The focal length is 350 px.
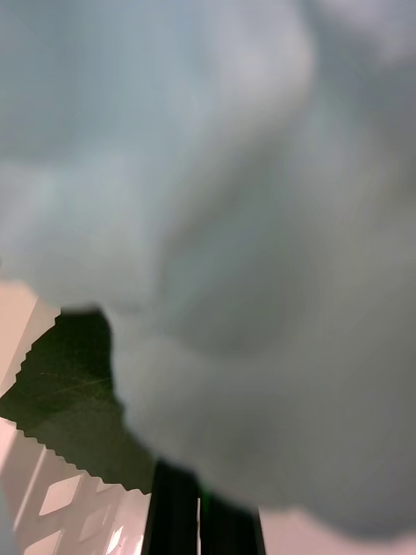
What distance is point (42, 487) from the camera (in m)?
0.14

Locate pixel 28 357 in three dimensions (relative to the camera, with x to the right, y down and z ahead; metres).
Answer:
(-0.063, 0.028, 0.120)

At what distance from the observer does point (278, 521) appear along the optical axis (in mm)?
182

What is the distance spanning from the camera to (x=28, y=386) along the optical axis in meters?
0.12

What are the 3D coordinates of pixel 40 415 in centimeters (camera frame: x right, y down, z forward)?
(-5.5, 4.6, 11.3)

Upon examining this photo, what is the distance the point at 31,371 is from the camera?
119 mm

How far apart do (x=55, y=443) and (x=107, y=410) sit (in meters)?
0.02

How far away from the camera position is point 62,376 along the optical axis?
0.12 m

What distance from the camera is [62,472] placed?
0.500 ft

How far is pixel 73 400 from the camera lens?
0.11m

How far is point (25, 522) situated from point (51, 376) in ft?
0.23

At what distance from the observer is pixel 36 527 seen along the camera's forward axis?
0.474 ft

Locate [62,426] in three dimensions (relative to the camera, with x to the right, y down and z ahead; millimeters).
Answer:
(-47, 49, 111)

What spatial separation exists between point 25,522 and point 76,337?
0.08 m

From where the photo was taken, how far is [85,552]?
18.3cm
